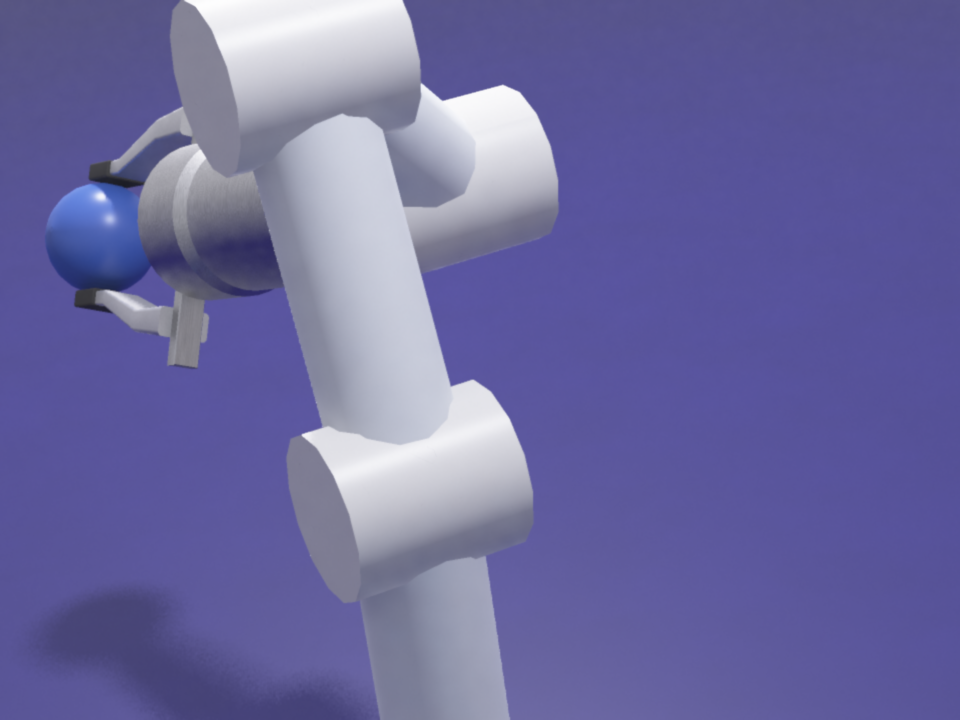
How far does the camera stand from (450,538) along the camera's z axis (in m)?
0.744

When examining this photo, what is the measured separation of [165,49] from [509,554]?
110.5 centimetres

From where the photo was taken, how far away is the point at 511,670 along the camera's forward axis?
3.128 ft

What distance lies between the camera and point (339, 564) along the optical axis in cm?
75.0

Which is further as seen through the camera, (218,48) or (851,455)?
(851,455)

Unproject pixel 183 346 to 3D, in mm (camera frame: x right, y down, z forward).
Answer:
(-128, -6, 971)

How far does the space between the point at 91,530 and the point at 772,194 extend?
545 millimetres

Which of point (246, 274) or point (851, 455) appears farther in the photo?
point (851, 455)

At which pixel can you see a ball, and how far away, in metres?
(97,238), 1.025 metres

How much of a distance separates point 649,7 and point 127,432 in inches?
33.99

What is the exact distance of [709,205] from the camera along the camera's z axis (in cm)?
146.2

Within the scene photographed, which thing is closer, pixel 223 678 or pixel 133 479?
pixel 223 678

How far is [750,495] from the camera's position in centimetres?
107.4

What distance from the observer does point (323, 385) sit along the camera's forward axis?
2.445 feet

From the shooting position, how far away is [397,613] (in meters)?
0.759

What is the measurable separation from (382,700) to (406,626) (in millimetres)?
38

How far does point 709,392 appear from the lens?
1.190 metres

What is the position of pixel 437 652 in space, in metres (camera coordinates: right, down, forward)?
(-0.014, 0.099, 0.763)
